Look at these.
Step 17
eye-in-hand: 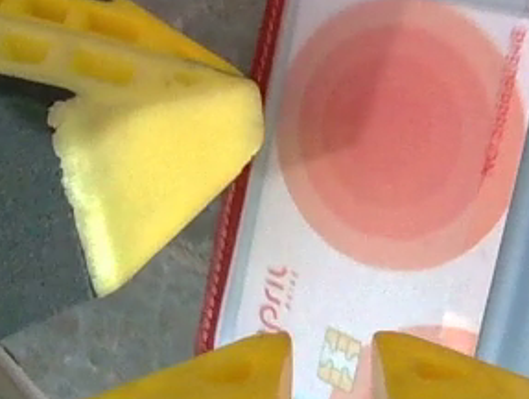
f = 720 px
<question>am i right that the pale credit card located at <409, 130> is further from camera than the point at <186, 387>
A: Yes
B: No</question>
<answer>A</answer>
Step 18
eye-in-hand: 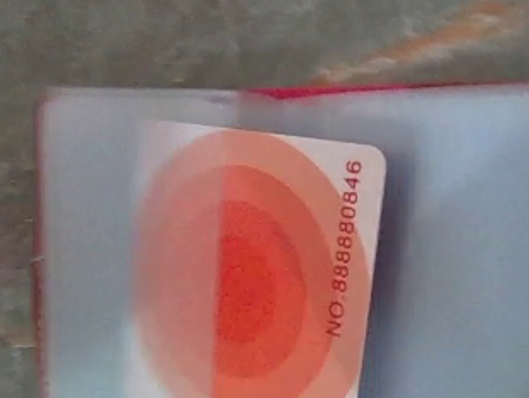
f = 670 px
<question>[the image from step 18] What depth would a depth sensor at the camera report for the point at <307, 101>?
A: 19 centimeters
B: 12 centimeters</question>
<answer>B</answer>
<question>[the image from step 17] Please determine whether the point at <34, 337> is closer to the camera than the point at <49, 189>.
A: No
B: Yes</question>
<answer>A</answer>
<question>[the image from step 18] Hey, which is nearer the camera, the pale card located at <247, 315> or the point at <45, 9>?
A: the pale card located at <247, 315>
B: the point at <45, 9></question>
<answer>A</answer>
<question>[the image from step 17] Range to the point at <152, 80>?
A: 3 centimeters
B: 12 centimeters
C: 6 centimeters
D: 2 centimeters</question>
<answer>B</answer>
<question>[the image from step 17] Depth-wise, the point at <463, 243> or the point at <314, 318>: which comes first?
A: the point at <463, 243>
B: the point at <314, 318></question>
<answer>A</answer>
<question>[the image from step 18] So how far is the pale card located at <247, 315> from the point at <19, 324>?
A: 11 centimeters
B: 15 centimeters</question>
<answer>A</answer>
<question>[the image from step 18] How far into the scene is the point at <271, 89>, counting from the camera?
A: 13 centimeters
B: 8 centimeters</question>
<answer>A</answer>
